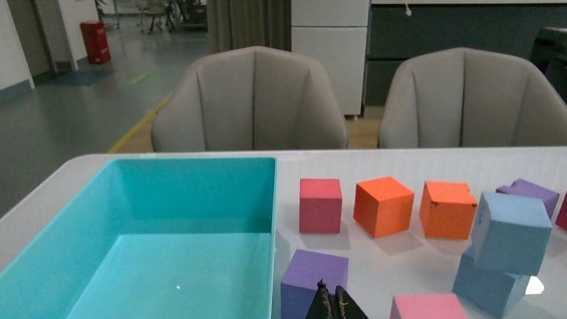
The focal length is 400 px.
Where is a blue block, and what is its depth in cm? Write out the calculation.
Location: (512, 225)
Edge pixels: (473, 226), (548, 240)
Apparent span = √((548 - 473)² + (240 - 226)²) = 76 px
Physical span ≈ 7.2 cm
Distance = focal length · physical span / apparent span = 400 · 7.2 / 76 = 37.9 cm
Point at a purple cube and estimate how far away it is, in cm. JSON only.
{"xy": [521, 187], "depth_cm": 56.7}
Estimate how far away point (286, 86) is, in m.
0.997
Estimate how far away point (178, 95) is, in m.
0.985
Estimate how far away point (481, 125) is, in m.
1.047
